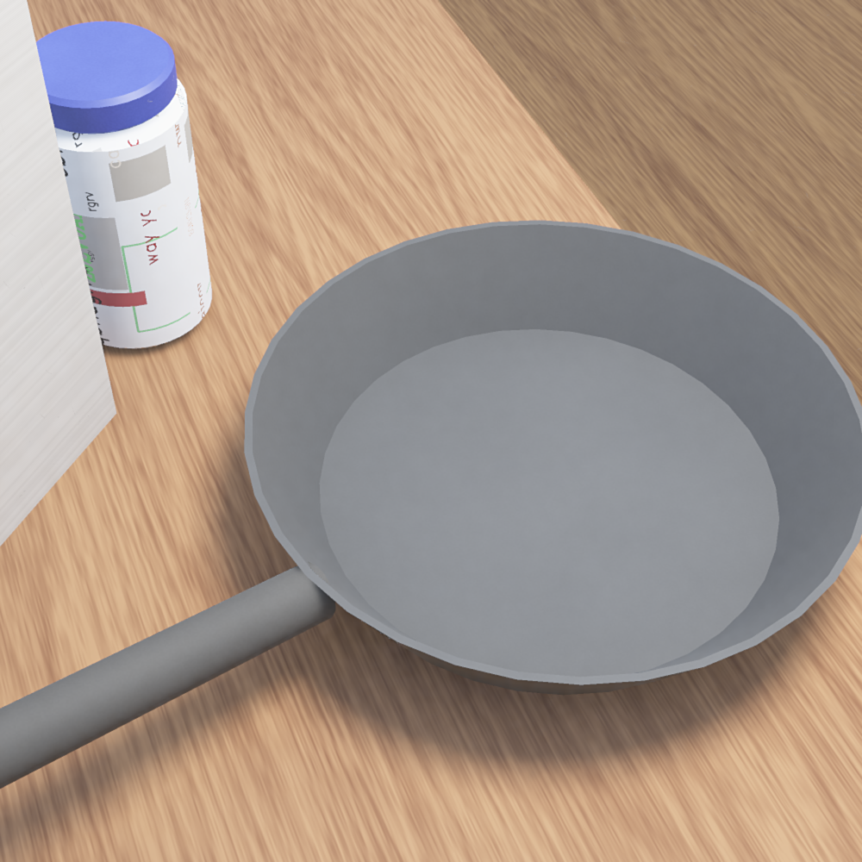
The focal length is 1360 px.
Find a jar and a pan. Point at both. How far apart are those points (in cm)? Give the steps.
Jar: pixel (129, 178), depth ≈ 53.8 cm
Pan: pixel (519, 475), depth ≈ 55.8 cm
Difference across the image ≈ 19.4 cm
Depth difference = 55.8 - 53.8 = 2.0 cm
Straight-line distance = √(difference across the image² + depth difference²) = √(19.4² + 2.0²) = 19.5 cm
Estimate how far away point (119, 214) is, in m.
0.55
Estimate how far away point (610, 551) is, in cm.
53.3
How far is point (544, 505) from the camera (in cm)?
54.8
